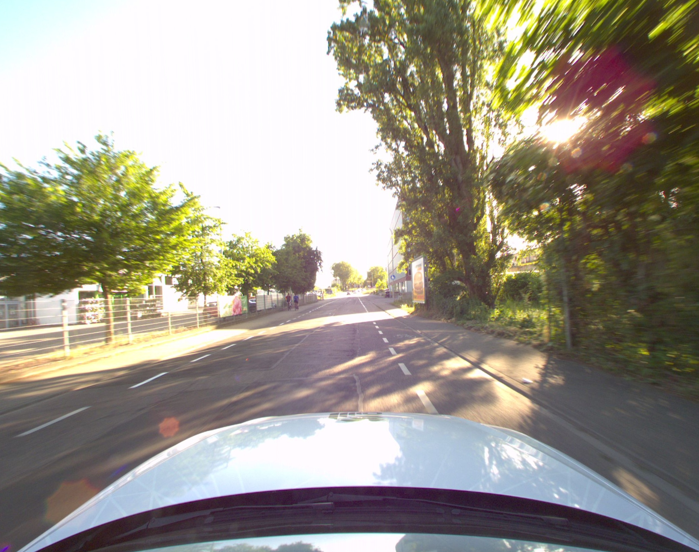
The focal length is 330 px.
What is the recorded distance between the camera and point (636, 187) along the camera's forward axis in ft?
16.8

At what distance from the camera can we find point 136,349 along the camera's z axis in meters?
11.4

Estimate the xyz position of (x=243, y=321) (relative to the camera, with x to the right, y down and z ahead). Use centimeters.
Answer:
(-736, 318, 2269)

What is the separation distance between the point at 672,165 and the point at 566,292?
275 cm

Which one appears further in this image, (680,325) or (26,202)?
(26,202)

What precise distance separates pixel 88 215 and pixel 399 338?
10.6 m

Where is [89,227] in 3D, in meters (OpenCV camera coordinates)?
(-7.57, -1.39, 9.58)

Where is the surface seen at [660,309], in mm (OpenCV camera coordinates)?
(4380, 467, 4558)

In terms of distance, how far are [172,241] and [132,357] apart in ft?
13.0

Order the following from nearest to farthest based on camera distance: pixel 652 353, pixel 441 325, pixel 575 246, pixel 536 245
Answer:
1. pixel 652 353
2. pixel 575 246
3. pixel 536 245
4. pixel 441 325

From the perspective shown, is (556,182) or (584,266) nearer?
(556,182)

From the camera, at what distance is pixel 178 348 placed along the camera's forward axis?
37.3 feet

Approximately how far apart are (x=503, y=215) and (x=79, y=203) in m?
11.7

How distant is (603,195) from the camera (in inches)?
185

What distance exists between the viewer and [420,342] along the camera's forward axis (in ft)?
32.6

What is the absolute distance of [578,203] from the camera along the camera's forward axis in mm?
6047

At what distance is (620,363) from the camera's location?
5.25 metres

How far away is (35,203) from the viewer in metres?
9.68

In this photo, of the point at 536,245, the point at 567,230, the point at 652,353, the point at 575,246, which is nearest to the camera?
the point at 652,353

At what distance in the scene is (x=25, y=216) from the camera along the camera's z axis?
342 inches

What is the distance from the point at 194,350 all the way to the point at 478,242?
55.2ft

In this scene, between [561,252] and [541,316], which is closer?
[561,252]

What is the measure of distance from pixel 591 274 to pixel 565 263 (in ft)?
2.43
